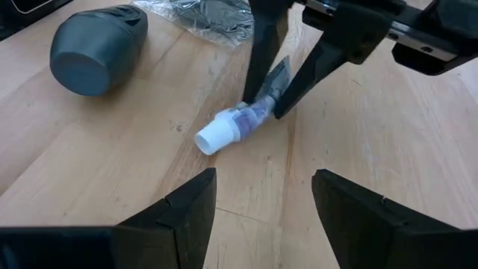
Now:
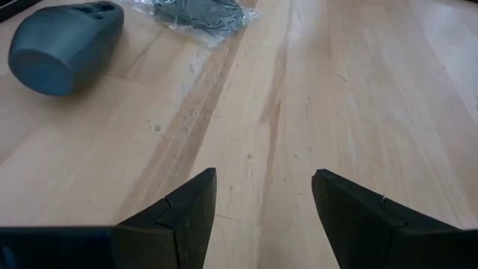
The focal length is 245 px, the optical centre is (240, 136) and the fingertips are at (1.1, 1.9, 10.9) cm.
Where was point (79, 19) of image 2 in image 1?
[113, 23]
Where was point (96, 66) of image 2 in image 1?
[128, 69]
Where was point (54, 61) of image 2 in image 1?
[94, 64]
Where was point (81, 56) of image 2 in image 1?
[118, 59]
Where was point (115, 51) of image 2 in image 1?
[141, 53]
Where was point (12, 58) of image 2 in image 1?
[53, 60]
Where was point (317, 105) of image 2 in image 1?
[333, 109]
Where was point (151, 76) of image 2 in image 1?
[172, 78]
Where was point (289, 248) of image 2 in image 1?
[310, 249]
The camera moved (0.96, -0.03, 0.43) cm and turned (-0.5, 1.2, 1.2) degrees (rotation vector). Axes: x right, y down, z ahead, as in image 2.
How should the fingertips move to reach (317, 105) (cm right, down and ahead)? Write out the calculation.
In image 1: (333, 109)
Lens distortion: small
Corrected for the turn = (333, 109) rotated by (0.5, -1.2, -1.2) degrees = (327, 105)
Shift in x = 327 - 317 = 10 px
Pixels from centre = 327 - 240 = 87 px
Depth = (focal length * move right - pixels from centre * move ahead) / shift = (245 * 0.96 - 87 * 0.43) / 10 = (235.2 - 37.41) / 10 = 197.79 / 10 = 19.8 cm
Right of the camera = (x - centre x) * depth / focal length = (317 - 240) * 19.8 / 245 = 6.2 cm
Down from the camera = (y - centre y) * depth / focal length = (105 - 136) * 19.8 / 245 = -2.5 cm
From the fingertips = (right, down, depth) - fingertips = (6.2, -2.5, 19.8) - (1.1, 1.9, 10.9) = (5.1, -4.4, 8.9) cm
Between the fingers? no
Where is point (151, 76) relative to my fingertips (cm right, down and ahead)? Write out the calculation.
In image 1: (172, 78)
Lens distortion: small
Corrected for the turn = (172, 78) rotated by (0.5, -1.2, -1.2) degrees = (165, 77)
Shift in x = 165 - 151 = 14 px
Pixels from centre = 165 - 240 = -75 px
Depth = (focal length * move right - pixels from centre * move ahead) / shift = (245 * 0.96 - (-75) * 0.43) / 14 = (235.2 - (-32.25)) / 14 = 267.45 / 14 = 19.1 cm
Right of the camera = (x - centre x) * depth / focal length = (151 - 240) * 19.1 / 245 = -6.9 cm
Down from the camera = (y - centre y) * depth / focal length = (76 - 136) * 19.1 / 245 = -4.7 cm
From the fingertips = (right, down, depth) - fingertips = (-6.9, -4.7, 19.1) - (1.1, 1.9, 10.9) = (-8.0, -6.6, 8.2) cm
Between the fingers? no
